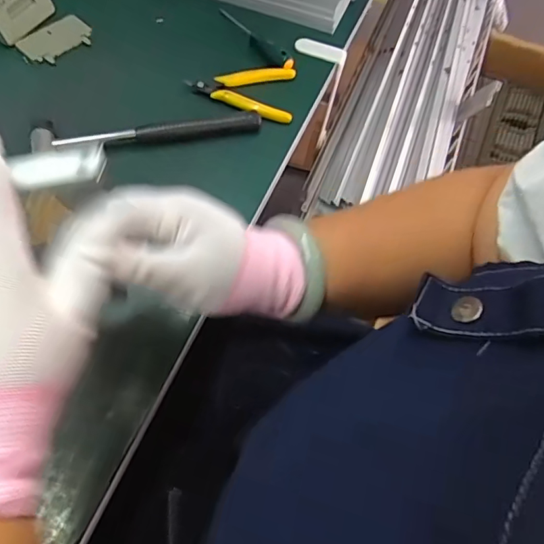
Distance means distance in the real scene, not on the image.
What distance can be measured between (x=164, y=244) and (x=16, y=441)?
143 millimetres

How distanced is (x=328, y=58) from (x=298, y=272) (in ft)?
1.23

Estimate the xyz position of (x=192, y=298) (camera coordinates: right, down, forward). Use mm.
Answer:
(-49, 14, 298)

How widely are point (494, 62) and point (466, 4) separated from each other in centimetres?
13.1

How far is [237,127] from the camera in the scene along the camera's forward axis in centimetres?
51.6

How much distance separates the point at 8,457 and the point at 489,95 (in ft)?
2.50

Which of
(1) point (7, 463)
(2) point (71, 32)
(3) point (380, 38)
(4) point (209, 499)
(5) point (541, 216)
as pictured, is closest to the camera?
(1) point (7, 463)

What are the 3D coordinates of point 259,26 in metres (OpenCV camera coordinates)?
(-0.018, -0.305, 0.605)

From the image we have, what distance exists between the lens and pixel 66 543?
347mm

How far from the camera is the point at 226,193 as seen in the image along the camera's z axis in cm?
53.1

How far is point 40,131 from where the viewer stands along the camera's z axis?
0.47 meters

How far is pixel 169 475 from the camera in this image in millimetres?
437

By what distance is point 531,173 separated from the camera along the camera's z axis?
11.50 inches

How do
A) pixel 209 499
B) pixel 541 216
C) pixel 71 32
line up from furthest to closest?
pixel 71 32
pixel 209 499
pixel 541 216

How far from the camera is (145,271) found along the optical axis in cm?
28.7

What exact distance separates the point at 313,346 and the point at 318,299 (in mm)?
182

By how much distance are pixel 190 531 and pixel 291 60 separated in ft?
1.56

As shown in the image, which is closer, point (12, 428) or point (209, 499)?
point (12, 428)

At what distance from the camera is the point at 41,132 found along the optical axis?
470mm

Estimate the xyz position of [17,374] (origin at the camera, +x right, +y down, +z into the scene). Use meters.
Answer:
(-0.094, 0.037, 0.179)

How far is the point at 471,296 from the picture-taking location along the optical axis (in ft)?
0.87

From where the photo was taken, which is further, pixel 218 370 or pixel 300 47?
pixel 300 47

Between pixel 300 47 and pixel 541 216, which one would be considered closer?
pixel 541 216
